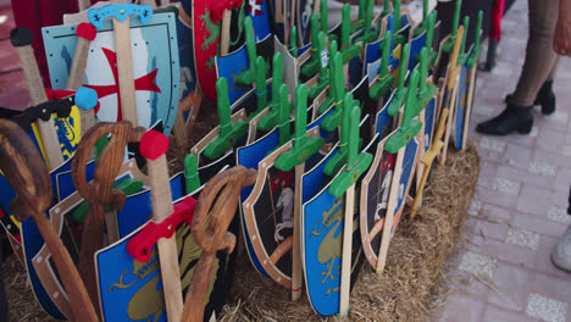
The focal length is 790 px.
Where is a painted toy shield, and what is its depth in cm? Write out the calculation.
Pixel: (326, 240)
Opposite edges: (326, 315), (328, 156)
Size in the image = √((328 - 326)² + (315 - 156)²) = 159 px
Actual size ≈ 35.4 cm
Depth = focal length · actual size / size in the image = 790 · 35.4 / 159 = 175.9 cm
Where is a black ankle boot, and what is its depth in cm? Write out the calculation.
Pixel: (509, 121)
Opposite edges: (476, 129), (532, 115)
Size in the image = √((532 - 476)² + (129 - 115)²) = 58 px
Actual size ≈ 23.4 cm
Depth = focal length · actual size / size in the image = 790 · 23.4 / 58 = 318.7 cm
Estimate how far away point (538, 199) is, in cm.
281.6
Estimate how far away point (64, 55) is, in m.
1.803
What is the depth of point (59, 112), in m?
1.629
